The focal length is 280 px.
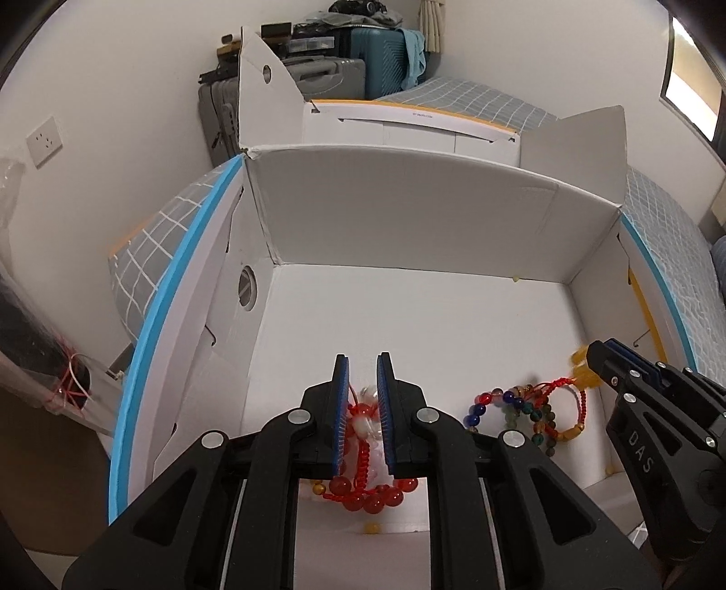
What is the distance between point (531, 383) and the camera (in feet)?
0.65

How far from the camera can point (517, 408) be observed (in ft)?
0.58

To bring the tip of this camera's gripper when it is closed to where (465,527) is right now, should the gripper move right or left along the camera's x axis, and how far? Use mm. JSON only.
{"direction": "right", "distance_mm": 21}

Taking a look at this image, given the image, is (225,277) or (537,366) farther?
(537,366)

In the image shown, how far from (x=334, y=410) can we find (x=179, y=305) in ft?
0.28

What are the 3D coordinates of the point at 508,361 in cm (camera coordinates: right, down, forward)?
(12.7, 5.4, 21.2)

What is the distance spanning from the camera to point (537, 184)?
172 millimetres

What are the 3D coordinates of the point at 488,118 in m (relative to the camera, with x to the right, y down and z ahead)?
(0.414, -0.589, 0.704)

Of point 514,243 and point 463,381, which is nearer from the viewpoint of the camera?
point 463,381

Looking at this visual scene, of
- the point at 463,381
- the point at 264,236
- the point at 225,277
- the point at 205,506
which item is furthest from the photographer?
the point at 264,236

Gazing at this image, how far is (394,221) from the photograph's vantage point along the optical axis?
8.49 inches

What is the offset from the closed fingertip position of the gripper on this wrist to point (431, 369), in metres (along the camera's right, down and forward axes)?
(0.055, 0.020, 0.077)

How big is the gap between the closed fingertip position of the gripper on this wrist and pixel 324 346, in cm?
9.1

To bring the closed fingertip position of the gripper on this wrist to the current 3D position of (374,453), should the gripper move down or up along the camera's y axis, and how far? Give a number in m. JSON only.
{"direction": "down", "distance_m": 0.069}

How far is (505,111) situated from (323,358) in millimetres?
1031

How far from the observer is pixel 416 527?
13.8 centimetres

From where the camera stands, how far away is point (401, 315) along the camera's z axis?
0.23 m

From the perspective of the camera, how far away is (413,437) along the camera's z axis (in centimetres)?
7.3

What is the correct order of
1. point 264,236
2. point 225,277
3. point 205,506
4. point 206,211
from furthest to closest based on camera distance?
1. point 264,236
2. point 225,277
3. point 206,211
4. point 205,506

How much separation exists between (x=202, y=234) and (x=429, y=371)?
0.18 m

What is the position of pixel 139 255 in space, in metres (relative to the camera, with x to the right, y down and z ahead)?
(-0.286, -0.055, 0.272)

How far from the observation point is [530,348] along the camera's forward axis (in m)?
0.22

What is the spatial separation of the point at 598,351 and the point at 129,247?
51.8cm

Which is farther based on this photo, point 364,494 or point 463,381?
point 463,381

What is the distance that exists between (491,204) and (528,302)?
0.12m

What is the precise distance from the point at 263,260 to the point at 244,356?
8.5cm

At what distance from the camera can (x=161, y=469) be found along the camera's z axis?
82mm
